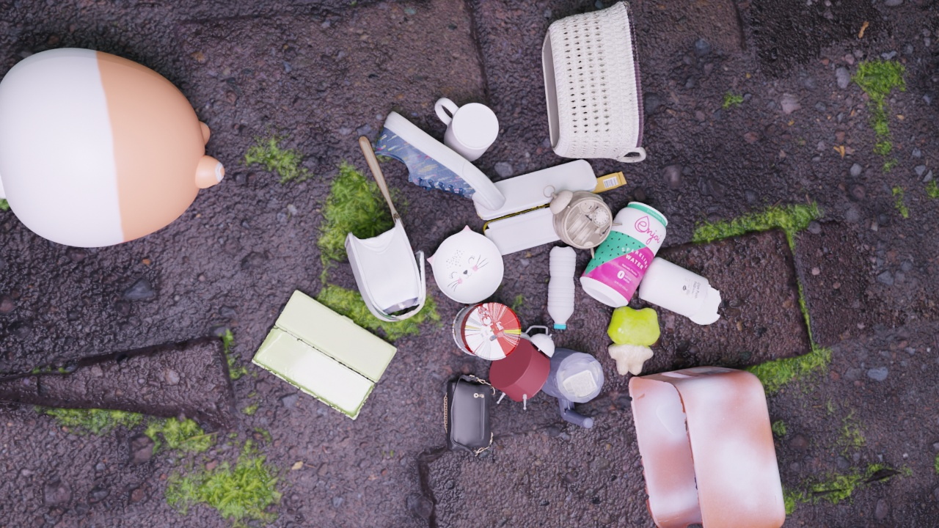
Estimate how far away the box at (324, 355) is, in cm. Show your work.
Opposite edges: (275, 322), (378, 381)
Actual size across the view ≈ 18.7 cm
Apparent size = √((378 - 275)² + (381 - 322)²) = 119 px
Focal length ≈ 670 px
Distance from the camera = focal length × actual size / apparent size = 670 × 18.7 / 119 = 105.3 cm
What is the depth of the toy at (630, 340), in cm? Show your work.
Opposite edges: (633, 308), (633, 375)
Actual size across the view ≈ 11.3 cm
Apparent size = 375 - 308 = 67 px
Distance from the camera = focal length × actual size / apparent size = 670 × 11.3 / 67 = 113.0 cm
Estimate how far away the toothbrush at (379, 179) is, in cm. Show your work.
Opposite edges: (362, 136), (396, 222)
Actual size across the view ≈ 15.1 cm
Apparent size = √((396 - 362)² + (222 - 136)²) = 92 px
Distance from the camera = focal length × actual size / apparent size = 670 × 15.1 / 92 = 110.0 cm
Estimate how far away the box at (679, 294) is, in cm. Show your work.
Opposite edges: (641, 281), (719, 315)
Actual size across the view ≈ 14.7 cm
Apparent size = √((719 - 641)² + (315 - 281)²) = 85 px
Distance from the camera = focal length × actual size / apparent size = 670 × 14.7 / 85 = 115.9 cm
